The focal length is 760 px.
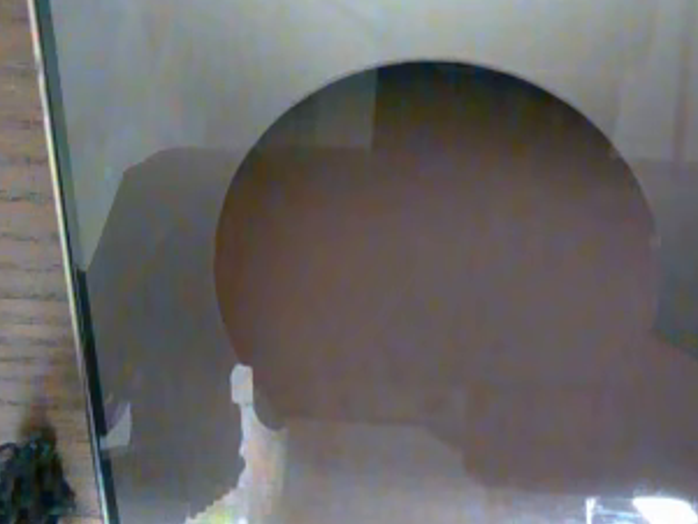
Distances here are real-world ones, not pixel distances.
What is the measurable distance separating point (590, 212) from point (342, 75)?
0.089 feet

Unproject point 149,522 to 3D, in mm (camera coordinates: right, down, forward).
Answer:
(-23, 31, 94)

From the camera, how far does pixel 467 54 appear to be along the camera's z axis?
0.221ft

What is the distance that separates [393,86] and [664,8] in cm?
2.5

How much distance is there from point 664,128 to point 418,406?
39 mm

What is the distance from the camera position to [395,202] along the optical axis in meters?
0.074

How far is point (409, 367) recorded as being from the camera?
0.265ft

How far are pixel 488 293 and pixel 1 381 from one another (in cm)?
6.3

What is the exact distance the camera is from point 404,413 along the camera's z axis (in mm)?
83

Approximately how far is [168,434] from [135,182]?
0.096 feet

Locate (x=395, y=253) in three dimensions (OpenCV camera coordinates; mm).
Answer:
(5, -1, 76)

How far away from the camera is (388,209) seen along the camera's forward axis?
0.074 m

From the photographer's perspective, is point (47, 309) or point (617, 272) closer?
point (617, 272)

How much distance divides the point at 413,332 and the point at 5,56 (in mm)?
53

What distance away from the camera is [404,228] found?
0.246 feet

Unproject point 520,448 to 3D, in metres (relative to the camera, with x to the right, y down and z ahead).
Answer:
(0.019, 0.021, 0.083)

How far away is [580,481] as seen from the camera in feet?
0.273

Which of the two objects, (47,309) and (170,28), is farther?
(47,309)

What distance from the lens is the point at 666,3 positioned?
63 millimetres

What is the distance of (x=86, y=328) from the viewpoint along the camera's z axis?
0.277 feet
